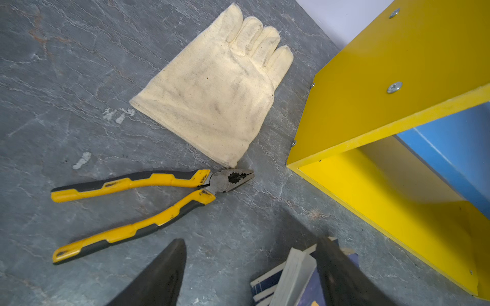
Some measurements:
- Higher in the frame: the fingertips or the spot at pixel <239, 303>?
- the fingertips
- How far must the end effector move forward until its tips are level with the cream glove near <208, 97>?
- 16.6 cm
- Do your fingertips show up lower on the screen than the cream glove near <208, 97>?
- yes
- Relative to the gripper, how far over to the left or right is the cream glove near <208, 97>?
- left: 4.8 cm
